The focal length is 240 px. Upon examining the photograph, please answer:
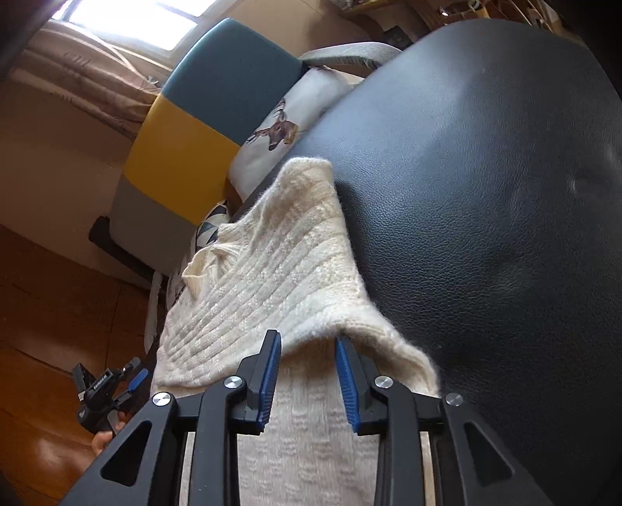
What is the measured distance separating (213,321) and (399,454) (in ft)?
0.806

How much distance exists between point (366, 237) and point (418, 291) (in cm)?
5.9

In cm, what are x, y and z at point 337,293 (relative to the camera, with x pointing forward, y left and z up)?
(12.7, -1.6, -1.2)

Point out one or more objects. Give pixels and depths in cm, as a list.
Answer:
- sweater (280, 265): 18.8 cm
- black seat (486, 195): 10.9 cm

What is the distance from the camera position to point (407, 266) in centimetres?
13.9

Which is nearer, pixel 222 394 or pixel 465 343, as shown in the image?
pixel 222 394

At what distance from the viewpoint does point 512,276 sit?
0.088 m

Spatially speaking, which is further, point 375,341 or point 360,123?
point 360,123

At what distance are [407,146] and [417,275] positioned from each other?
4.35 inches

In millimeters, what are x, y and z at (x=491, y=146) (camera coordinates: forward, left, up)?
(109, -125, 85)

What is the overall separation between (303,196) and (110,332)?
59.87 inches

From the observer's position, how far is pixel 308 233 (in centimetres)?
17.4

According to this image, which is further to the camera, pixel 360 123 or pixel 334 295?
pixel 360 123

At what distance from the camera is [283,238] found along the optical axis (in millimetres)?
196

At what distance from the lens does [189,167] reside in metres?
0.765

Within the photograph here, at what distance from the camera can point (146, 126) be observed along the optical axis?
0.634m

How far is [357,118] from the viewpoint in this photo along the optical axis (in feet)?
0.747

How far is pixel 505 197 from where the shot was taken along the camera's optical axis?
9.9 cm
